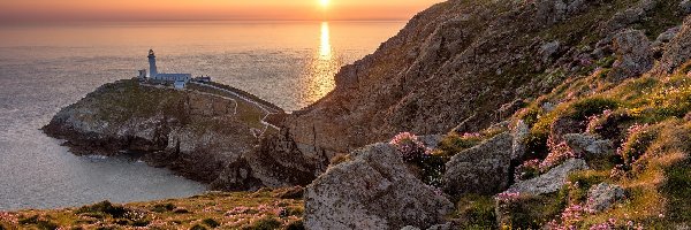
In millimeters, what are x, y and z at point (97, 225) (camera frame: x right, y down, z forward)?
(-14029, 6282, 28797)

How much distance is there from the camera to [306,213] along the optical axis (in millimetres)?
17234

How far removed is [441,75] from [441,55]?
15.7 ft

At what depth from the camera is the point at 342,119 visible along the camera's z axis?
2621 inches

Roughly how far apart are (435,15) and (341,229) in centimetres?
6002

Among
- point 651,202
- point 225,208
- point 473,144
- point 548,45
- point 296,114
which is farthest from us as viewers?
point 296,114

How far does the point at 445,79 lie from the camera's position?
169 ft

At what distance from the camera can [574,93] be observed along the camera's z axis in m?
30.7

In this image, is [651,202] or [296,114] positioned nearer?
[651,202]

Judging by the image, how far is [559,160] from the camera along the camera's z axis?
61.1ft

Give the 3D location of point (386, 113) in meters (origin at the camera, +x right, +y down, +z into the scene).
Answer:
(4.63, -0.20, 57.75)

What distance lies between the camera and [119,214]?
32.9 meters

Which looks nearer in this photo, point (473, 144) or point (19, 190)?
point (473, 144)

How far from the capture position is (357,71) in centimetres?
6975

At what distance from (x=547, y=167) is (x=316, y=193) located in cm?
859

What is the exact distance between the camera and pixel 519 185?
18.1 m

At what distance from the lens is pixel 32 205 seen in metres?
71.1

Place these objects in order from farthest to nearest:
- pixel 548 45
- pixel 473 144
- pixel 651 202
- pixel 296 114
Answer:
pixel 296 114
pixel 548 45
pixel 473 144
pixel 651 202

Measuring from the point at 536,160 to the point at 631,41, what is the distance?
15.8m

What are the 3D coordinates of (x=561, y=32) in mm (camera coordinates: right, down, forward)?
(19405, -7400, 45781)

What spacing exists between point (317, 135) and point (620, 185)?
57.1 m

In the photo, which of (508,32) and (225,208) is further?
(508,32)

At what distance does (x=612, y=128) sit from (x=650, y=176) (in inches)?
193
